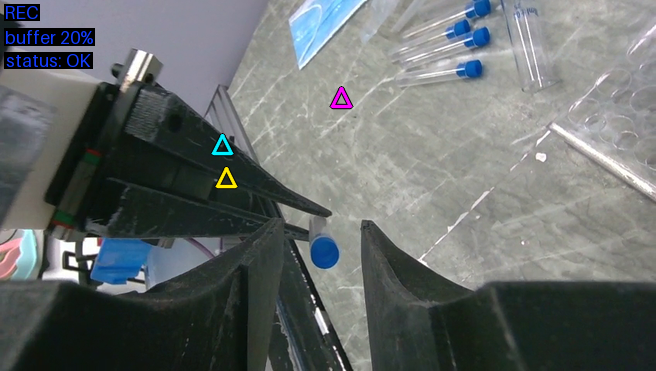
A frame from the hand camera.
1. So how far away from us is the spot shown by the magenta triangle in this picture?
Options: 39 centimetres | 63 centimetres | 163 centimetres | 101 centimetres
39 centimetres
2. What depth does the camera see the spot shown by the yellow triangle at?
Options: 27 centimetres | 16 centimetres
16 centimetres
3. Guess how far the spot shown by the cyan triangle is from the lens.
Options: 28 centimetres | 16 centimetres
16 centimetres
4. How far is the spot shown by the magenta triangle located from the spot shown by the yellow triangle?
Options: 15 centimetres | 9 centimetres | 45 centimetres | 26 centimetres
26 centimetres
